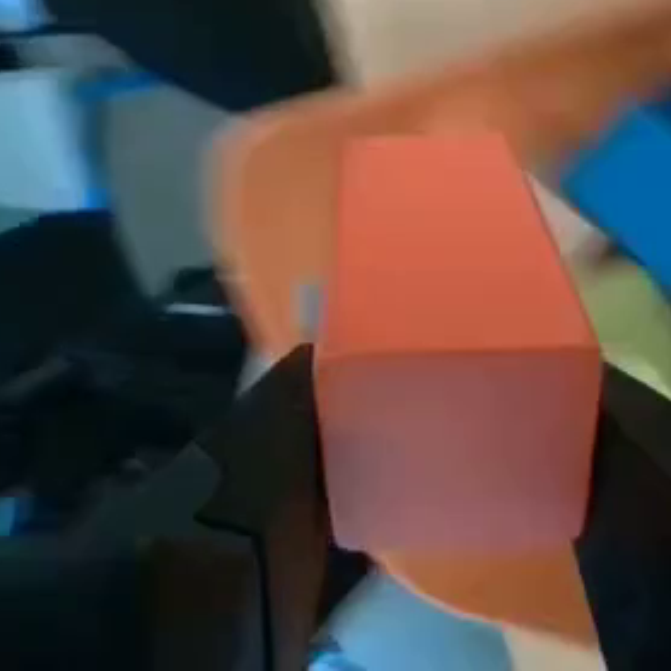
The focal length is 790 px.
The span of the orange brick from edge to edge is 28 mm.
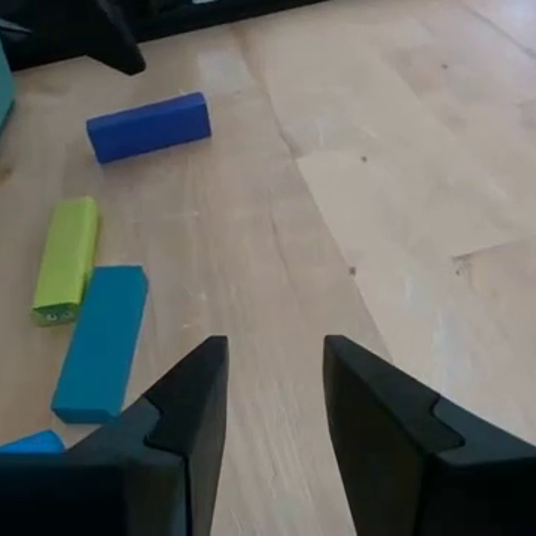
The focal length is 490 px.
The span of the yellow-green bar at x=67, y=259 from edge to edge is 26 mm.
